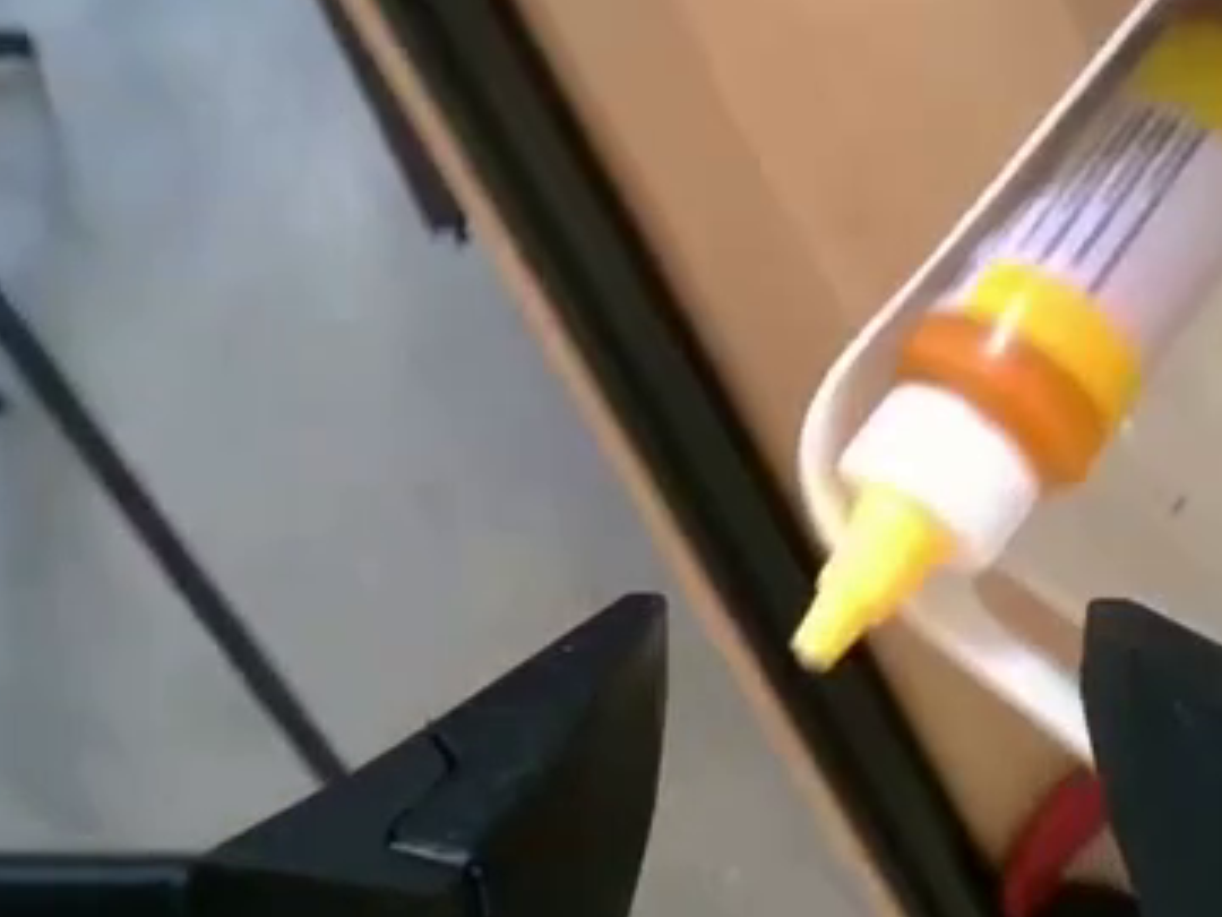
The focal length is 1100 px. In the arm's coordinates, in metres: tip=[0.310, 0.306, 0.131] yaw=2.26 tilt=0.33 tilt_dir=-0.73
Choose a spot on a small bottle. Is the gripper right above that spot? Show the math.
Small bottle: at (1037, 341)
Spot straight below the gripper: (954, 467)
Gap right in the image ≈ 0.009 m
Gap up in the image ≈ 0.016 m
Image right, in the arm's axes = (cos(yaw), sin(yaw)) = (cos(2.26), sin(2.26)) = (-0.636, 0.772)
Image up, in the arm's axes = (-sin(yaw), cos(yaw)) = (-0.772, -0.636)
Move = gap right × image right + gap up × image up = 0.009 × (-0.636, 0.772) + 0.016 × (-0.772, -0.636) = (-0.018, -0.003) m
Target = tip + move = (0.310, 0.306) + (-0.018, -0.003) = (0.292, 0.303) m
Length of the move = √((-0.018)² + (-0.003)²) = 0.018 m
Lined up (within 0.02 m)? 0.018 < 0.02, so yes
